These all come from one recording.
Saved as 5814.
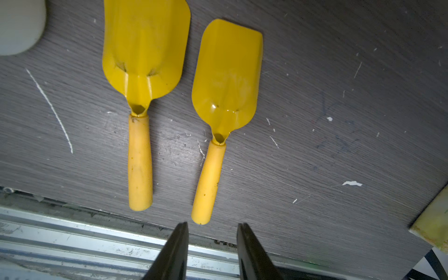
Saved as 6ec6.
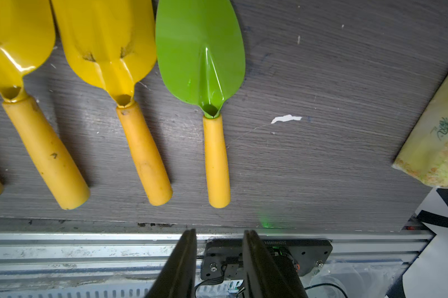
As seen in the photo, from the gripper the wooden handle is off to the left.
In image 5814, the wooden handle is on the left.
